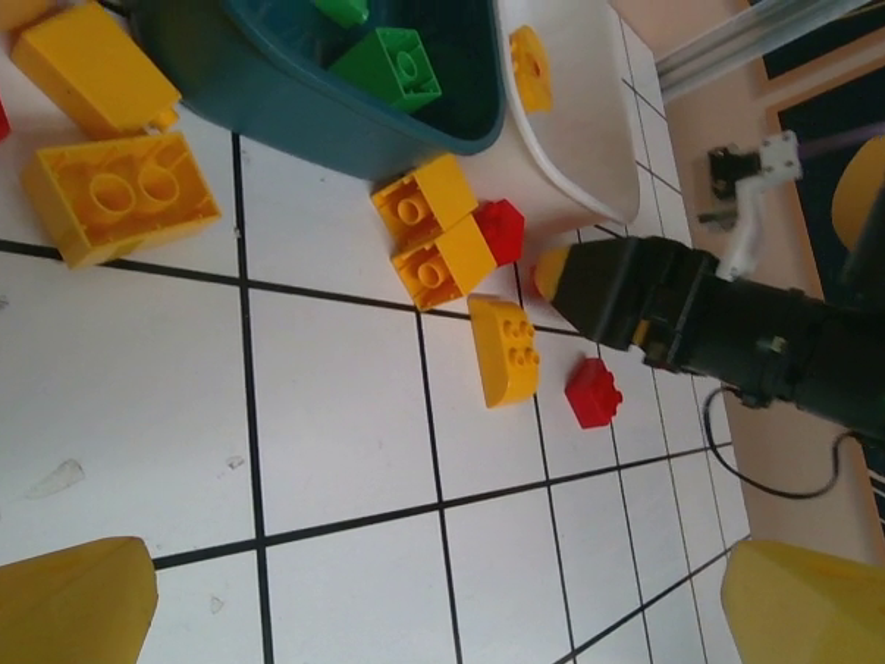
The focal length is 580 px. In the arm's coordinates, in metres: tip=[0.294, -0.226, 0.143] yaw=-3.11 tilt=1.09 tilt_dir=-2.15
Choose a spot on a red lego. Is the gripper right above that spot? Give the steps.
Red lego: at (595, 397)
Where the gripper would land: (119, 566)
Gap right in the image ≈ 0.278 m
Gap up in the image ≈ 0.108 m
Image right, in the arm's axes = (cos(yaw), sin(yaw)) = (cos(-3.11), sin(-3.11)) = (-1.000, -0.032)
Image up, in the arm's axes = (-sin(yaw), cos(yaw)) = (0.032, -1.000)
Move = gap right × image right + gap up × image up = 0.278 × (-1.000, -0.032) + 0.108 × (0.032, -1.000) = (-0.275, -0.117) m
Goal = tip + move = (0.294, -0.226) + (-0.275, -0.117) = (0.019, -0.343) m
Distance to move = √((-0.275)² + (-0.117)²) = 0.299 m
Lined up (within 0.02 m)? 0.299 ≥ 0.02, so no
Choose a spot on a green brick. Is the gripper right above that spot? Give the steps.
Green brick: at (389, 65)
Where the gripper would land: (119, 566)
Gap right in the image ≈ 0.057 m
Gap up in the image ≈ 0.207 m
Image right, in the arm's axes = (cos(yaw), sin(yaw)) = (cos(-3.11), sin(-3.11)) = (-1.000, -0.032)
Image up, in the arm's axes = (-sin(yaw), cos(yaw)) = (0.032, -1.000)
Move = gap right × image right + gap up × image up = 0.057 × (-1.000, -0.032) + 0.207 × (0.032, -1.000) = (-0.050, -0.209) m
Goal = tip + move = (0.294, -0.226) + (-0.050, -0.209) = (0.244, -0.435) m
Distance to move = √((-0.050)² + (-0.209)²) = 0.215 m
Lined up (within 0.02 m)? 0.215 ≥ 0.02, so no
